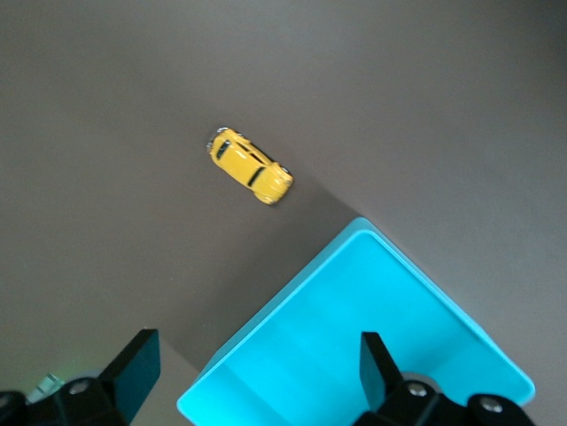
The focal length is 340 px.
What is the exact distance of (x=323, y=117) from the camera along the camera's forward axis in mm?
402

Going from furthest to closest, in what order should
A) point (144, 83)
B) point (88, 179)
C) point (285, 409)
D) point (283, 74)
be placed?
point (285, 409) > point (88, 179) > point (144, 83) > point (283, 74)

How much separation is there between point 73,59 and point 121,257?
0.27m

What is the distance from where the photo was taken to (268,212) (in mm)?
441

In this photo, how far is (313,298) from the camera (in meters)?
0.46

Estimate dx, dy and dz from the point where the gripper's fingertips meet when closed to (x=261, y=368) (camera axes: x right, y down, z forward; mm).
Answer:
(-24, 165, 334)

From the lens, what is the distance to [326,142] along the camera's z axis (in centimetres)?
40.8

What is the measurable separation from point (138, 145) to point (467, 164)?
40.5cm

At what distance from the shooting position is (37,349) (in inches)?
22.18

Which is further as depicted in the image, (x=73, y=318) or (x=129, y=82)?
(x=73, y=318)

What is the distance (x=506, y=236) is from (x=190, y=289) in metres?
0.41

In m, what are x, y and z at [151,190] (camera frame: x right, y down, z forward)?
(-0.180, -0.032, 0.460)

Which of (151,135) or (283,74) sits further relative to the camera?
(151,135)

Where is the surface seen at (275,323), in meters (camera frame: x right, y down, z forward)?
(-0.013, 0.151, 0.475)

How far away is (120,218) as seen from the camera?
18.83 inches

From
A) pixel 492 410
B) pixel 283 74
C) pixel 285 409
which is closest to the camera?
pixel 492 410

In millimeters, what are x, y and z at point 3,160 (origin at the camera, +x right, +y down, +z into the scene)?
(-406, -78, 487)

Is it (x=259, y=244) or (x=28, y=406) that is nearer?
(x=28, y=406)

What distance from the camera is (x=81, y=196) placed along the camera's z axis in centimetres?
48.1

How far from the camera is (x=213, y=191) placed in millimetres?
447

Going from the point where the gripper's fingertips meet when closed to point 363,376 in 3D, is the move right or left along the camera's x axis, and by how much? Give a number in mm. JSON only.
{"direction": "right", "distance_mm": 43}

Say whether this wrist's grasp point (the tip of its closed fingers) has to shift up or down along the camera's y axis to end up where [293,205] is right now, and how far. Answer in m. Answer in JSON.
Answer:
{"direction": "up", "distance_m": 0.071}

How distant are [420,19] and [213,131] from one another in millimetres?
265

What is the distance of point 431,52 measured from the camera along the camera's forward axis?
0.37 meters

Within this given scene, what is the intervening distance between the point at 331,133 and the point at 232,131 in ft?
0.38

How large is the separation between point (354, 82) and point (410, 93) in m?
0.06

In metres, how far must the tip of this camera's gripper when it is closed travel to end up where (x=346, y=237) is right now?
0.20
